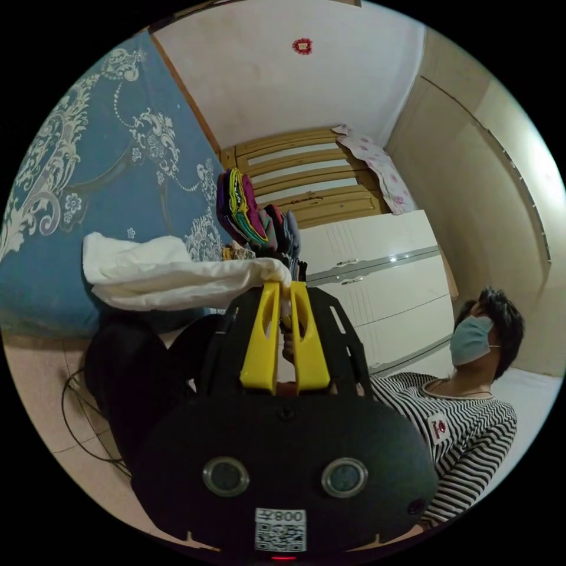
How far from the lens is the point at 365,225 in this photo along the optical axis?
2296 mm

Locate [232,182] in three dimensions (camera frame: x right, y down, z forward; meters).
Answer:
(-0.438, -0.862, 1.152)

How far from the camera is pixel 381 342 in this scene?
2.13 meters

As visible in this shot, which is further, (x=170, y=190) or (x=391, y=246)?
(x=391, y=246)

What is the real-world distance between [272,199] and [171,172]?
230.6 centimetres

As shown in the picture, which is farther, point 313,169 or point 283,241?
point 313,169

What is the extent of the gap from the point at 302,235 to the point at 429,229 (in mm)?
2299

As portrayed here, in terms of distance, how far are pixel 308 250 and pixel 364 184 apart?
1.72m

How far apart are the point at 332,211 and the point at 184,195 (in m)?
2.33

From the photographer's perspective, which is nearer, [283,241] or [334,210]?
[283,241]

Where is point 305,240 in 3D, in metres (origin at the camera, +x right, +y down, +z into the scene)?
(0.282, -0.714, 2.399)

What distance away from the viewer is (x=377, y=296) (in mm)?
2194

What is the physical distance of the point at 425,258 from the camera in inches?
83.43

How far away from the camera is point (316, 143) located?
2.61m

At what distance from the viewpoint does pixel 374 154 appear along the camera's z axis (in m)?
2.34

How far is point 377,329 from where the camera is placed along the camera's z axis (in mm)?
2154

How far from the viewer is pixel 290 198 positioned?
2596 millimetres
